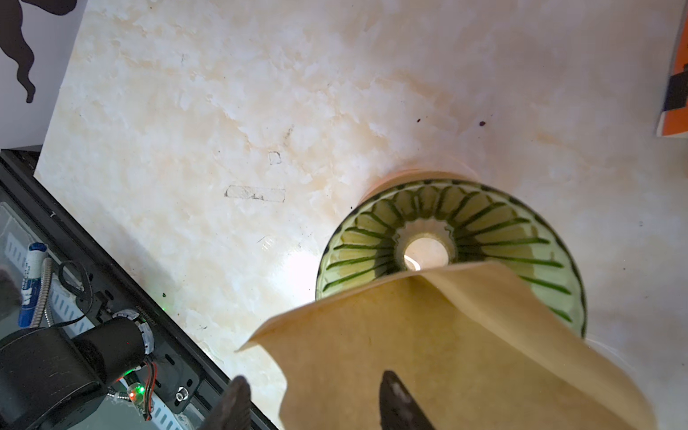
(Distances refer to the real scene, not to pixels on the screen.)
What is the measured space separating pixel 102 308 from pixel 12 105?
0.288 meters

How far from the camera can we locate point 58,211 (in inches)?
14.26

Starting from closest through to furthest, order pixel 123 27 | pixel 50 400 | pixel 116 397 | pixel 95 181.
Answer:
pixel 50 400
pixel 123 27
pixel 95 181
pixel 116 397

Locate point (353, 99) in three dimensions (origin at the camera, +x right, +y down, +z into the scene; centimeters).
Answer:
(0.6, -9.4, 26.6)

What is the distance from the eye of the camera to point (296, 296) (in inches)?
11.78

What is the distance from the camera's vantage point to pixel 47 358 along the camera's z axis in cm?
22.7

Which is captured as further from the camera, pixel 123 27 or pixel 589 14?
pixel 123 27

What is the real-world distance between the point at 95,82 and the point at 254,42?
21.3 cm

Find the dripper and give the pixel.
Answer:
[430, 215]

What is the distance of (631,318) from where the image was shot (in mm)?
242

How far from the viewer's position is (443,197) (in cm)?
12.7

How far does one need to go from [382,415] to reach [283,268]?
21.9 cm

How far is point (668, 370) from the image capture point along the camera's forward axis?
241 millimetres

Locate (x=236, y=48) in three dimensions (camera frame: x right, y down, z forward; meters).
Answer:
(-0.105, -0.151, 0.283)

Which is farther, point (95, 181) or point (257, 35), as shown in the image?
point (95, 181)

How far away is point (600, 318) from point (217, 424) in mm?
285

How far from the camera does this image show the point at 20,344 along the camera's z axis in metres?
0.223

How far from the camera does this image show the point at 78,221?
0.355m
